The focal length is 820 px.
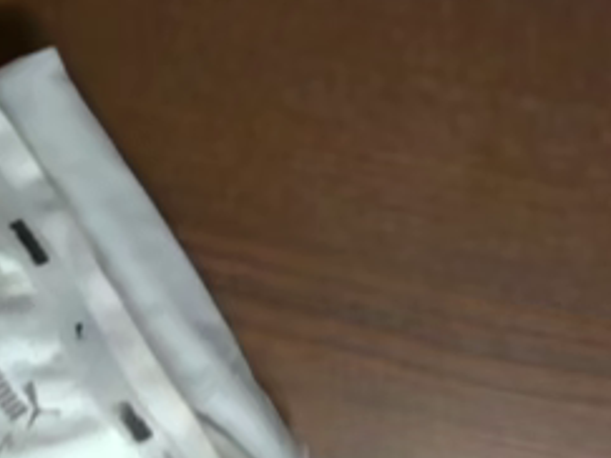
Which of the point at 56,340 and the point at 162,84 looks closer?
the point at 56,340

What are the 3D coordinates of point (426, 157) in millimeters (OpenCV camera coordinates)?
(38, -23, 282)

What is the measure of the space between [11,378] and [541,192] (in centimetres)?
18.3

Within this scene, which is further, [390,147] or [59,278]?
[390,147]

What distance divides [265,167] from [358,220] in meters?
0.036

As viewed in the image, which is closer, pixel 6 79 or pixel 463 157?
pixel 6 79

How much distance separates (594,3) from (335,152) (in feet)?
0.322

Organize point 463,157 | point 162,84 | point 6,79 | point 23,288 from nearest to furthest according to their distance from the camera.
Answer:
point 23,288 → point 6,79 → point 162,84 → point 463,157

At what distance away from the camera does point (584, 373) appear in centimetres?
29.6

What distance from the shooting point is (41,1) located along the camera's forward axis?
256 millimetres

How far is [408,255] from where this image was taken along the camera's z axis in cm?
28.2

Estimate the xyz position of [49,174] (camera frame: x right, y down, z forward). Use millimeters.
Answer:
(-74, -16, 230)

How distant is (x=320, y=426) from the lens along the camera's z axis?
0.278 meters

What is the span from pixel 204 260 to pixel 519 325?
4.26 inches

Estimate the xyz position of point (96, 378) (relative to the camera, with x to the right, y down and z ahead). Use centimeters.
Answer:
(-5.7, 4.1, 21.8)

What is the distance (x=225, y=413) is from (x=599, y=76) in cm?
16.7

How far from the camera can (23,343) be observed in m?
0.214

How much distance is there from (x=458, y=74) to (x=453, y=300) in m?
0.075

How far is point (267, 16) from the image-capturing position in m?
0.271

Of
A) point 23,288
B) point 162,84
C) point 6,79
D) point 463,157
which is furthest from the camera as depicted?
point 463,157

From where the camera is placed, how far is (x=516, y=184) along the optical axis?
0.947 ft

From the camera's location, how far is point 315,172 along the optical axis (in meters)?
0.275

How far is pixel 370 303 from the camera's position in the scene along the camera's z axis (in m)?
0.280
